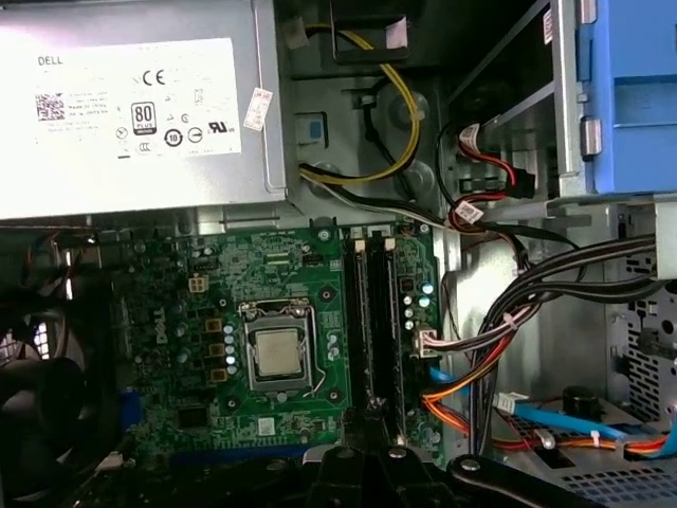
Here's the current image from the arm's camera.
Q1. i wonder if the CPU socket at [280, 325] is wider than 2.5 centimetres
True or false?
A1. True

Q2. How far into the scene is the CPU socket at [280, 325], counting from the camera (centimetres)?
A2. 30.1

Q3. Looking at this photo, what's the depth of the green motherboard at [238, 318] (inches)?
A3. 12.0

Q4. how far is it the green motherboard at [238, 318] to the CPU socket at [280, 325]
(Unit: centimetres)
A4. 3.2

